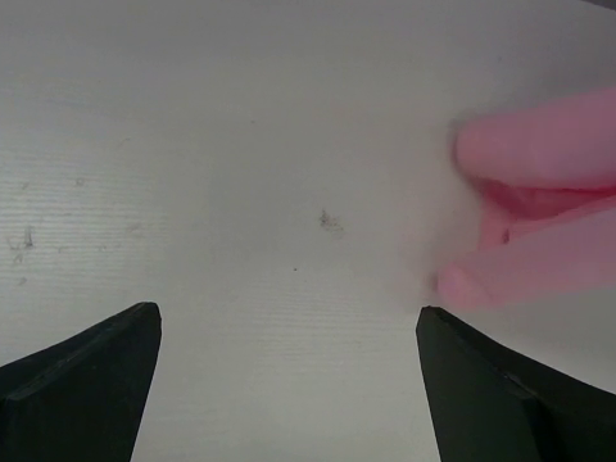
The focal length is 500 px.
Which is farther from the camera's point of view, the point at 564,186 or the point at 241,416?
the point at 564,186

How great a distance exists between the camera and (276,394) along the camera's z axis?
32.0 centimetres

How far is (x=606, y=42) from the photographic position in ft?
1.73

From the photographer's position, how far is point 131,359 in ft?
0.41

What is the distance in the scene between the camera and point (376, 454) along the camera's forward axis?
0.34m

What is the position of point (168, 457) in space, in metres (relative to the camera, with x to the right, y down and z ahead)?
(-0.083, 0.134, 0.288)

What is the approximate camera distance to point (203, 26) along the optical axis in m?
0.36

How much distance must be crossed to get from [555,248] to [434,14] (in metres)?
0.24

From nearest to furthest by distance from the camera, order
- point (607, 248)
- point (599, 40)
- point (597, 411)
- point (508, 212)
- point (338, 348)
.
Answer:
point (597, 411), point (607, 248), point (338, 348), point (508, 212), point (599, 40)

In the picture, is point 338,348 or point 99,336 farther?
point 338,348

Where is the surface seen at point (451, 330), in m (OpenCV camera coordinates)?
(0.034, 0.023, 0.116)

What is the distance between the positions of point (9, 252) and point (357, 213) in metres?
0.23

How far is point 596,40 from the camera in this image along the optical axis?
1.714 ft

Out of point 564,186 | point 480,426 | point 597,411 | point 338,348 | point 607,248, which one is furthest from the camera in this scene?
point 564,186

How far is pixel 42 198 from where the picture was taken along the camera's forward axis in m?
0.30

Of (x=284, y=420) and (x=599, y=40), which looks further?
(x=599, y=40)

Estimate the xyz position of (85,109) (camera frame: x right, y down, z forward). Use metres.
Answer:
(-0.140, -0.076, 0.318)

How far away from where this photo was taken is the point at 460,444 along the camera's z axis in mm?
106

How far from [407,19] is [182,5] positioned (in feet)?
0.62

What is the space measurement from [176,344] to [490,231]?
26.6 centimetres

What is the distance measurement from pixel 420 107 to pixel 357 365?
21.6cm

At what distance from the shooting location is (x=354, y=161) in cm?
38.3

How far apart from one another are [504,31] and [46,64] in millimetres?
391
